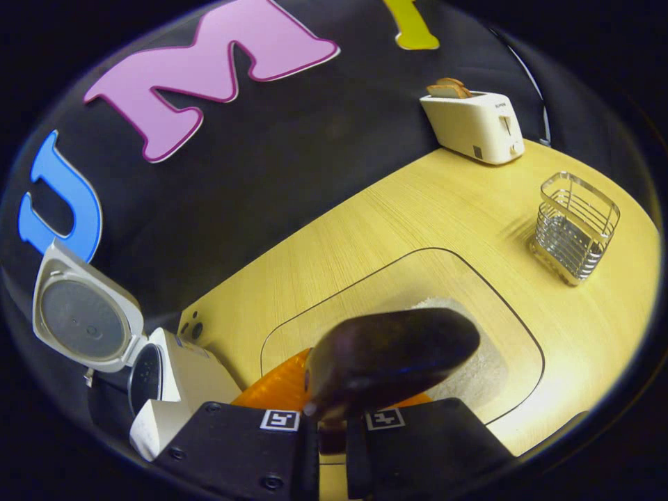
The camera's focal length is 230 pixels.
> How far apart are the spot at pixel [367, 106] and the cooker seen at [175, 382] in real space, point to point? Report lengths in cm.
57.2 cm
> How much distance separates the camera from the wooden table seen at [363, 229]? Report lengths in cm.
41.8 cm
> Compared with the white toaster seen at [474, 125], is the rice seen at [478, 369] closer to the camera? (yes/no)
Yes
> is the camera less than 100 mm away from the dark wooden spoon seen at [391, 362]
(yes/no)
Yes
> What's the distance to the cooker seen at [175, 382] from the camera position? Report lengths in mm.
175 mm
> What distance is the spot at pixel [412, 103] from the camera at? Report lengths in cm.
35.5 cm
